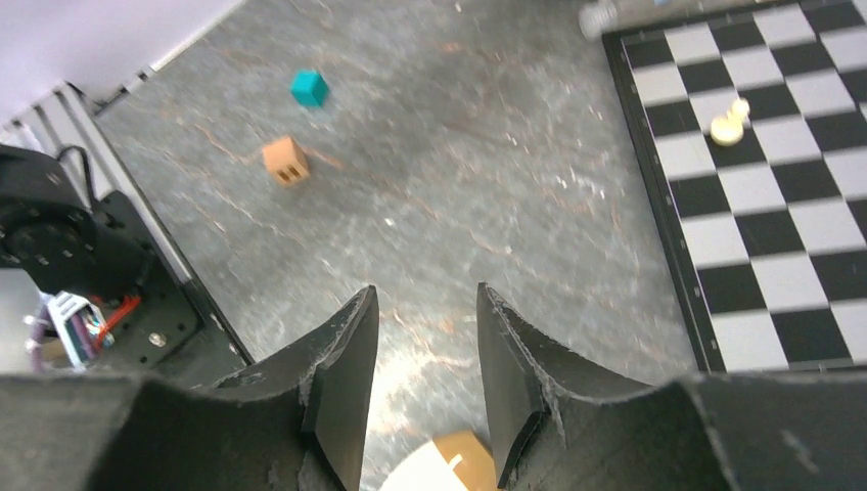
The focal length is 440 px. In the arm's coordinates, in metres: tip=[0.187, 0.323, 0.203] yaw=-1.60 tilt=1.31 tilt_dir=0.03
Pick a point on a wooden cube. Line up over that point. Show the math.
Wooden cube: pixel (284, 155)
Going straight down, the gripper lands at: (479, 375)
Gap right in the image ≈ -0.166 m
Gap up in the image ≈ 0.191 m
Image right, in the arm's axes = (cos(yaw), sin(yaw)) = (cos(-1.60), sin(-1.60)) = (-0.029, -1.000)
Image up, in the arm's axes = (-sin(yaw), cos(yaw)) = (1.000, -0.029)
Move = gap right × image right + gap up × image up = -0.166 × (-0.029, -1.000) + 0.191 × (1.000, -0.029) = (0.196, 0.160) m
New position = tip + move = (0.187, 0.323) + (0.196, 0.160) = (0.383, 0.483) m
Distance to move = √(0.196² + 0.160²) = 0.253 m
Lined up before the move (within 0.02 m)? 0.253 ≥ 0.02, so no
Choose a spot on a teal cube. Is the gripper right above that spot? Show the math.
Teal cube: pixel (308, 91)
Going straight down, the gripper lands at: (479, 375)
Gap right in the image ≈ -0.155 m
Gap up in the image ≈ 0.269 m
Image right, in the arm's axes = (cos(yaw), sin(yaw)) = (cos(-1.60), sin(-1.60)) = (-0.029, -1.000)
Image up, in the arm's axes = (-sin(yaw), cos(yaw)) = (1.000, -0.029)
Move = gap right × image right + gap up × image up = -0.155 × (-0.029, -1.000) + 0.269 × (1.000, -0.029) = (0.273, 0.147) m
New position = tip + move = (0.187, 0.323) + (0.273, 0.147) = (0.460, 0.470) m
Distance to move = √(0.273² + 0.147²) = 0.310 m
Lined up (within 0.02 m)? 0.310 ≥ 0.02, so no
